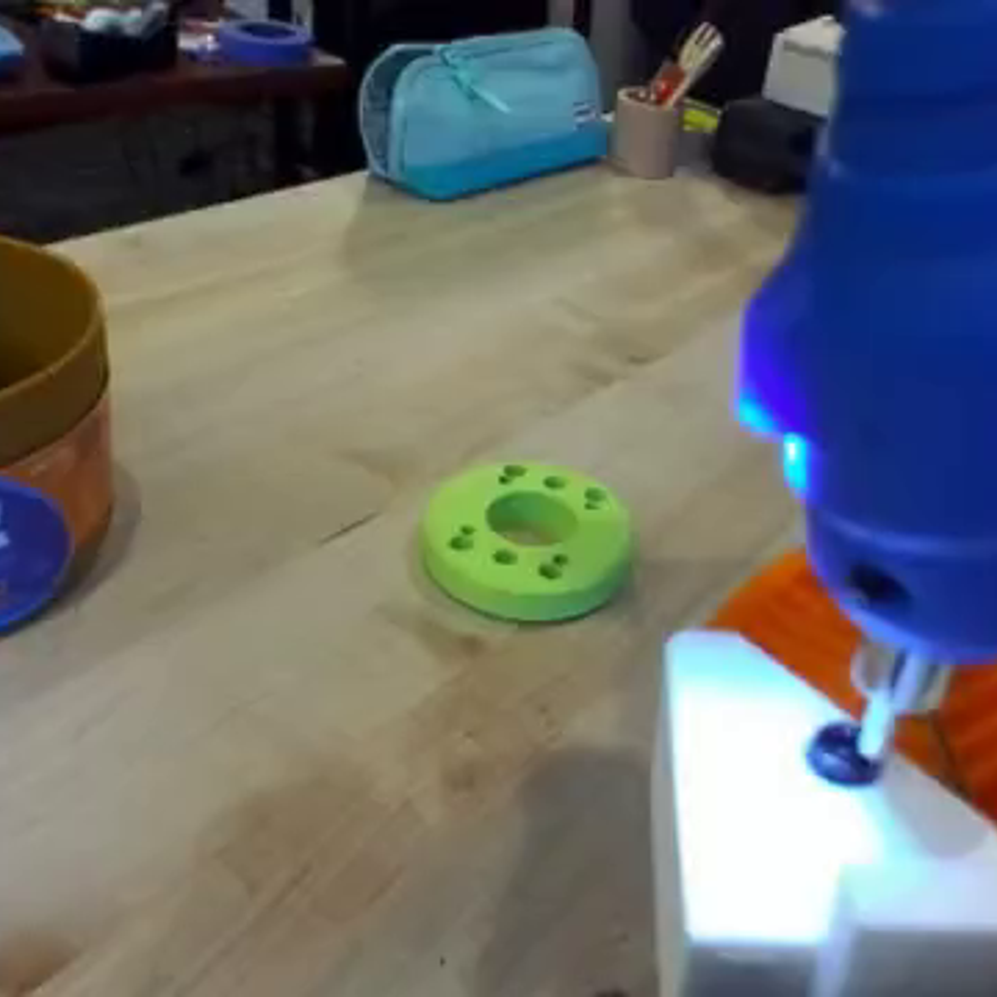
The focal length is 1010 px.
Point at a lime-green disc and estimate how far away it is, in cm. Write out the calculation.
Location: (527, 535)
Opposite edges: (422, 541), (632, 541)
Apparent span = 632 − 422 = 210 px
Real span ≈ 8.7 cm
Distance from the camera = focal length × real span ÷ apparent span = 1010 × 8.7 ÷ 210 = 41.8 cm
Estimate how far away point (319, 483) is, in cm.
46.2
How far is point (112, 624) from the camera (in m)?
0.376
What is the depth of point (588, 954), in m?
0.302
